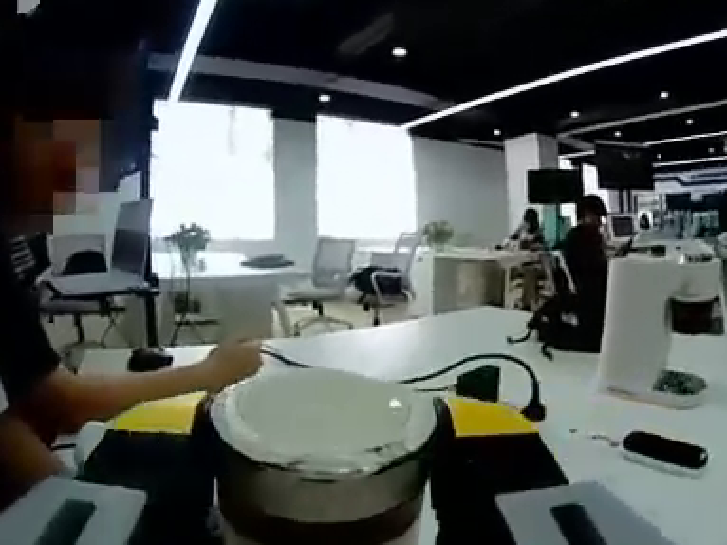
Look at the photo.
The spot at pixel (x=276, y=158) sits 4.85 metres from the camera.
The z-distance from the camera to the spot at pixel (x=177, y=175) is 4.14 metres.
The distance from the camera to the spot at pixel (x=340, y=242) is 3.84 metres.
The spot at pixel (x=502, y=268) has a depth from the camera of 3.81 metres.
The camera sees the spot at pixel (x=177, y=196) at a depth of 4.15 metres.
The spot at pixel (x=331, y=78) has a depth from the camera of 4.37 metres.
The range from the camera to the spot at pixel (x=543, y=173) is 3.81 metres.
